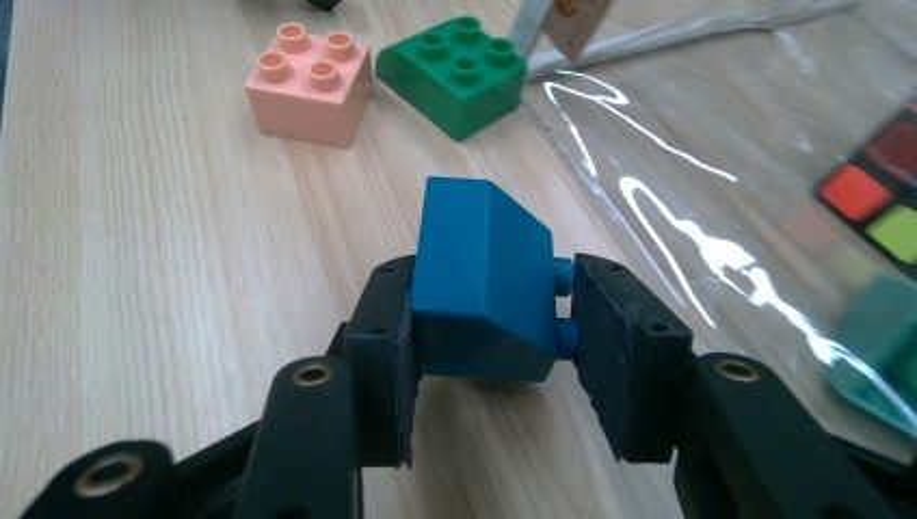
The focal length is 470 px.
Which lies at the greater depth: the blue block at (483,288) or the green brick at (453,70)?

I think the green brick.

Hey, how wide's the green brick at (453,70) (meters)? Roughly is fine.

0.04 meters or so.

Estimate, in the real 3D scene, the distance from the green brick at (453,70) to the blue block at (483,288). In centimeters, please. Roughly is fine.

They're about 10 centimeters apart.

